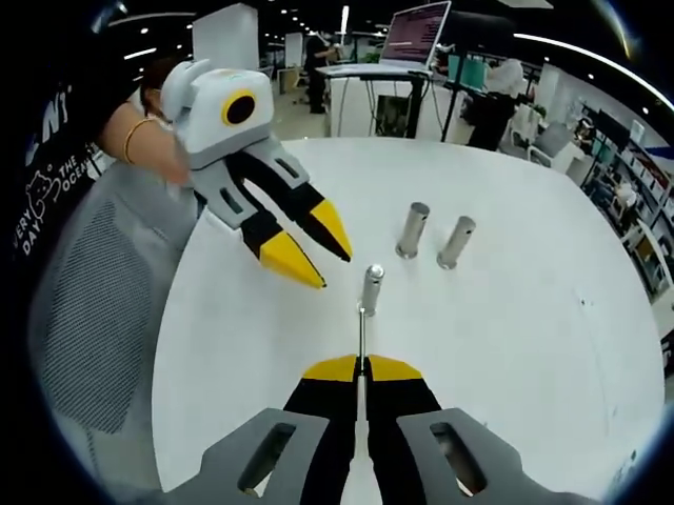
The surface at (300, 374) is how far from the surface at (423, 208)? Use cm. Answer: The distance is about 18.8 cm.
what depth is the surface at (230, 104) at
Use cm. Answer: Its depth is about 10.0 cm.
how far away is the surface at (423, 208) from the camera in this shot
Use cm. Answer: Approximately 20.5 cm.
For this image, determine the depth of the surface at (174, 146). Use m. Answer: Approximately 0.118 m.
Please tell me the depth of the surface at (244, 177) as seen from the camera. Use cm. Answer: 16.9 cm from the camera.
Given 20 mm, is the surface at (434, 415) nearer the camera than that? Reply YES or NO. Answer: NO
